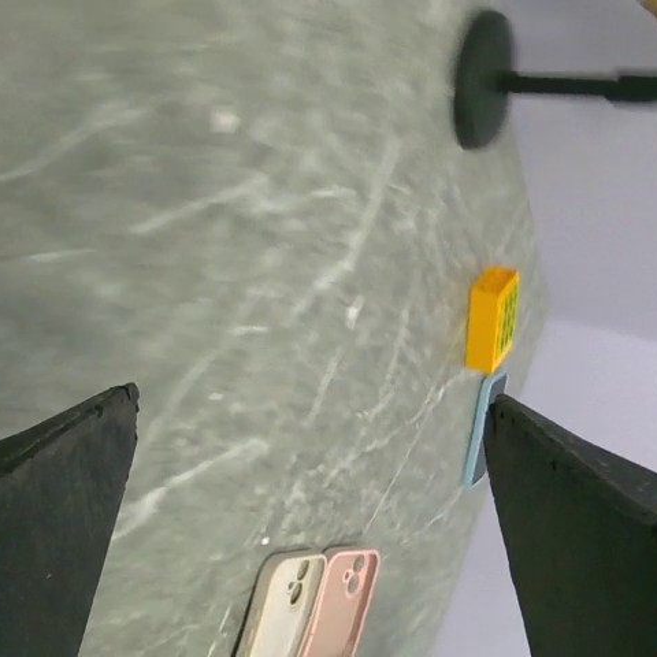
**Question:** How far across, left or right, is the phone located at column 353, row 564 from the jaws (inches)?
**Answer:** The sideways correction needed to align the end effector with the phone located at column 353, row 564 is 0.9 in to the right.

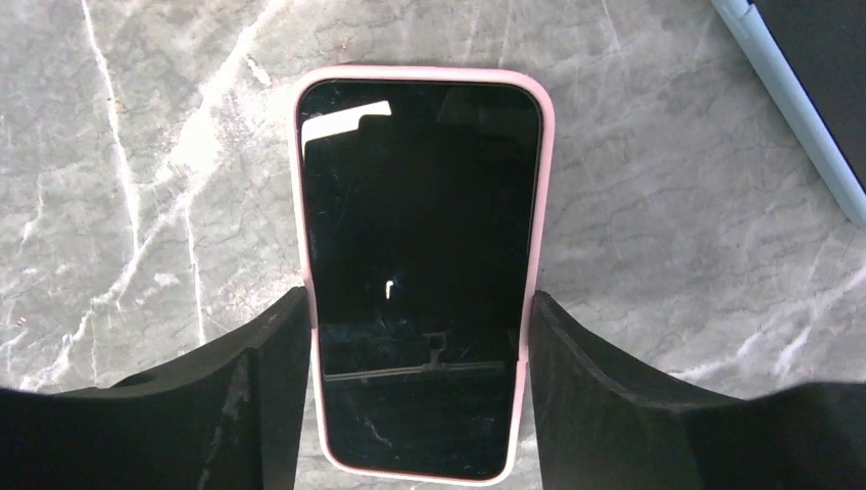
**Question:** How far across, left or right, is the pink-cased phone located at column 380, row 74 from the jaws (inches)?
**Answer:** The sideways correction needed to align the end effector with the pink-cased phone located at column 380, row 74 is 0.5 in to the left.

